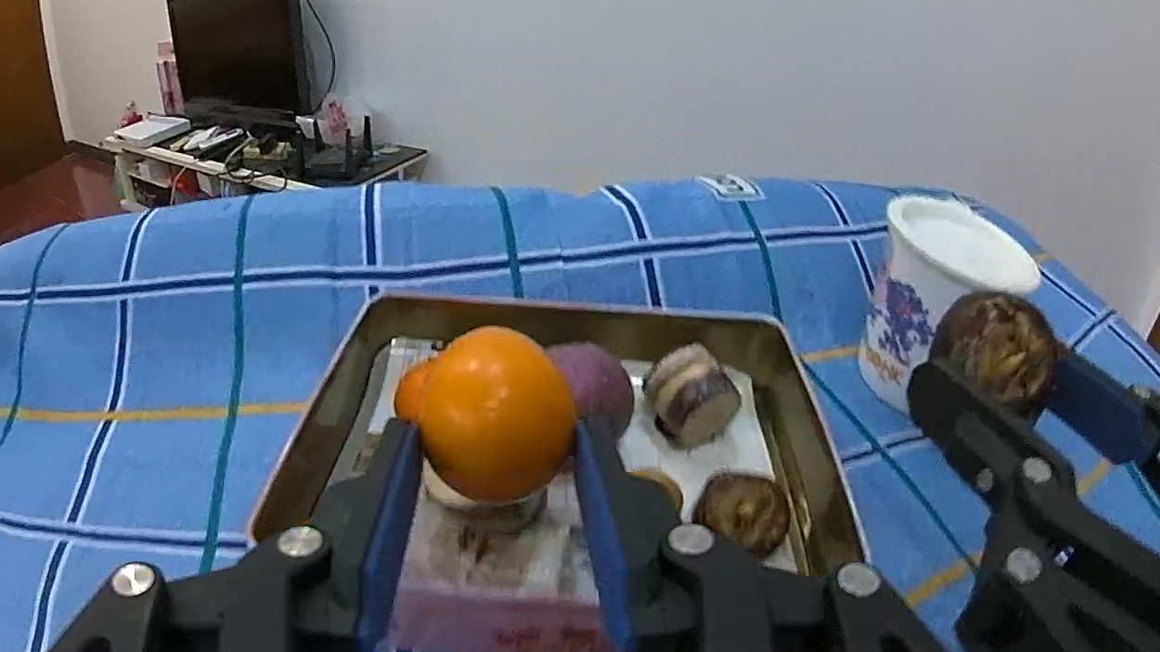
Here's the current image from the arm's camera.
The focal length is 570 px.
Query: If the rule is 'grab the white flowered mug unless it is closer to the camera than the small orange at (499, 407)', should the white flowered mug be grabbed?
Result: yes
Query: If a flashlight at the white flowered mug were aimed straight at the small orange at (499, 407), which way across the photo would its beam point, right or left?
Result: left
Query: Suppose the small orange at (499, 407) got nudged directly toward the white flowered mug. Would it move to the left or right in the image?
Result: right
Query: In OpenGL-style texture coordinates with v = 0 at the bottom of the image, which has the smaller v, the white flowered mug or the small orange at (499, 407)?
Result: the small orange
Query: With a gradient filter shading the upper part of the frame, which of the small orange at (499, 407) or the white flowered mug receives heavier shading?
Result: the white flowered mug
